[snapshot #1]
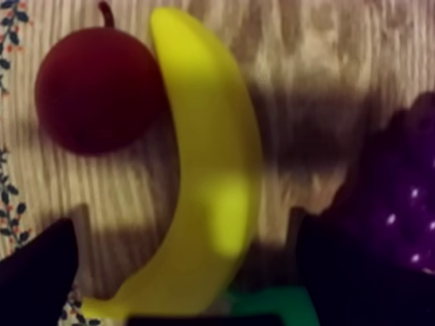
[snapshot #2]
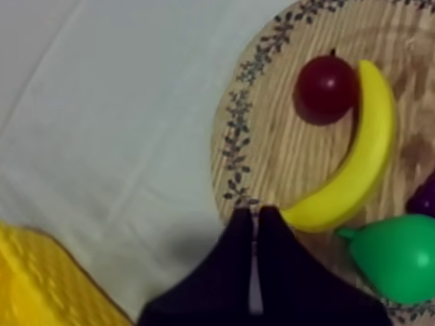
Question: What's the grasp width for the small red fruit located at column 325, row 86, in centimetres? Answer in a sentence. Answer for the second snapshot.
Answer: A gripper closing on the small red fruit located at column 325, row 86 needs an opening of about 5.3 centimeters.

